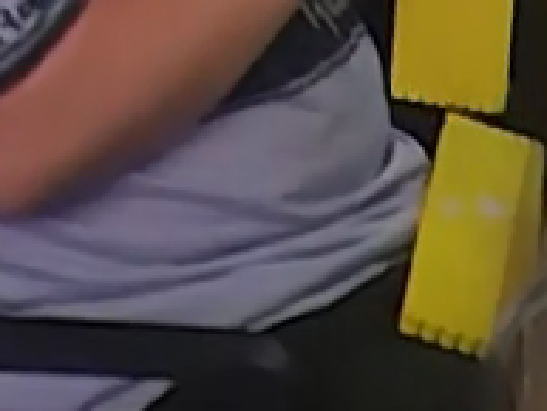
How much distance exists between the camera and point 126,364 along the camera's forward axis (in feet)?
2.94

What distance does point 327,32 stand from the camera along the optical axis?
106.4 centimetres

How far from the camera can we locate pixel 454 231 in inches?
42.30

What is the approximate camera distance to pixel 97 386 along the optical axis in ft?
3.04

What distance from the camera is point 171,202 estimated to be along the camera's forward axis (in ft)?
3.21

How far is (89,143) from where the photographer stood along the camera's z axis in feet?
3.04

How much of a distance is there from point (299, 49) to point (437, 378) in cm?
23.5

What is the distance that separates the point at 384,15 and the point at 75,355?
42.0 centimetres

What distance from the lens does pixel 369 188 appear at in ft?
3.46

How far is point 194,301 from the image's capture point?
100.1 cm

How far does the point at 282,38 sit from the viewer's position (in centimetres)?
99.0

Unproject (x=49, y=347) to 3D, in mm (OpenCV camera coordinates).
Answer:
(-123, 79, 905)

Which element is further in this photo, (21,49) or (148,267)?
(148,267)

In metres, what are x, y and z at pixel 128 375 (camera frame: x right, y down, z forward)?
(-0.080, 0.095, 0.904)

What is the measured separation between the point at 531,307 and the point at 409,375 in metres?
0.18

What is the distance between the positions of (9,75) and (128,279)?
0.597 feet

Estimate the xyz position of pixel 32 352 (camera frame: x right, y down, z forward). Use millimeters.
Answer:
(-133, 82, 910)

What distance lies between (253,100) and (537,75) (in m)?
0.32

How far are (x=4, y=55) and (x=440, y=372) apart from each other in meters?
0.30
